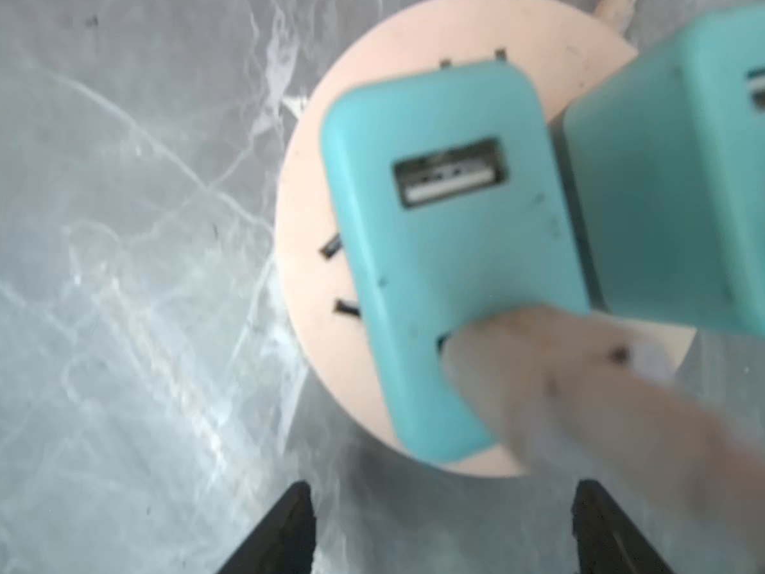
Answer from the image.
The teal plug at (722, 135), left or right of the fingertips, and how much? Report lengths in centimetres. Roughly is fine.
Right by 4 cm
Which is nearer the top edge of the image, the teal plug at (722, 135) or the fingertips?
The teal plug at (722, 135)
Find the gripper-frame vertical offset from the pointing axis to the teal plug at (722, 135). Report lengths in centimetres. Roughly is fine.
Up by 8 cm
